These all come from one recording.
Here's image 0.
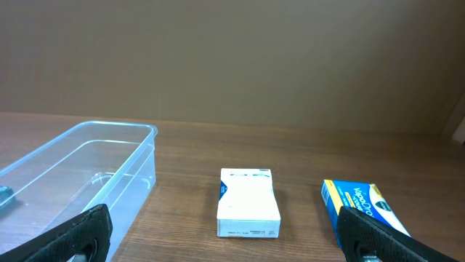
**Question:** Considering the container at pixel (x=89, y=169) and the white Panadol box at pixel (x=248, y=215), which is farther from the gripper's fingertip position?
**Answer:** container

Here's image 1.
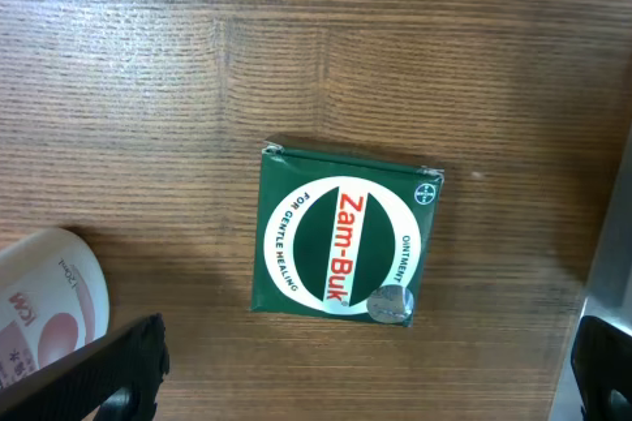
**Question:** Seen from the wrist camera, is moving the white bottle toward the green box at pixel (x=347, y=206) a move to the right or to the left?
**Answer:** right

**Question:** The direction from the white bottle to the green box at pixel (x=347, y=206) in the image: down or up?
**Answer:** up

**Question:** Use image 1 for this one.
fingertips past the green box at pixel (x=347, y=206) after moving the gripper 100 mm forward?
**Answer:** yes

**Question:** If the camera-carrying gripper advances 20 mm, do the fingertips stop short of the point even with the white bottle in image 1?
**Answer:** yes

